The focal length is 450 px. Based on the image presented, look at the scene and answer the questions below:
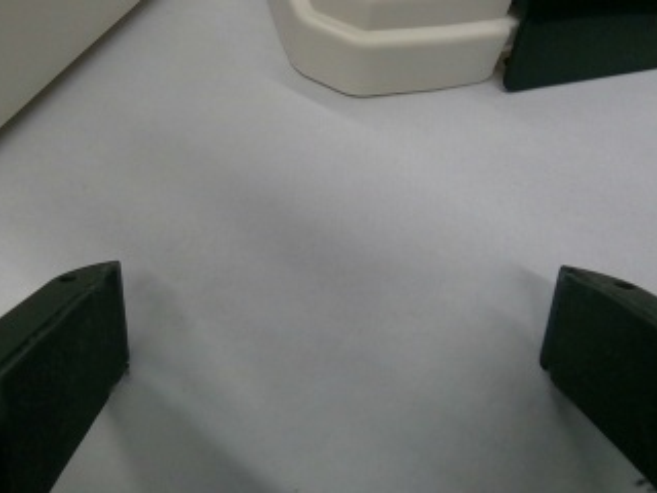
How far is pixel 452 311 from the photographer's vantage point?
107 millimetres

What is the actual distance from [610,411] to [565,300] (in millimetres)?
19

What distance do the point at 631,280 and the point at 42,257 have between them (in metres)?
0.14

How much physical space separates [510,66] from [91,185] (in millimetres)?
124

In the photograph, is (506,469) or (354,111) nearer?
(506,469)

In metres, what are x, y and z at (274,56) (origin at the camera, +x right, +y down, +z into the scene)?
(-0.018, -0.061, 0.141)

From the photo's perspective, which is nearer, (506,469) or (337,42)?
(506,469)

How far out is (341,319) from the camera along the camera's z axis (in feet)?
0.34

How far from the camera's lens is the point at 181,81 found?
134mm

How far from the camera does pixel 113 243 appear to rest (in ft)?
0.35

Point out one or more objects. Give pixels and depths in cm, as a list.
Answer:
- black latch (612, 35): 13.7 cm

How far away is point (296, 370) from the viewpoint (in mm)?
98

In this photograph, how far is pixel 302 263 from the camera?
0.360ft

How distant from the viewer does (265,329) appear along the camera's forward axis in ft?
0.33

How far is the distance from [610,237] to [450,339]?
52 mm

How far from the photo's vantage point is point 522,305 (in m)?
0.11

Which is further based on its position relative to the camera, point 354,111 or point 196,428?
point 354,111

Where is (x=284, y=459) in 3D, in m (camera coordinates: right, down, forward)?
(-0.009, 0.043, 0.090)
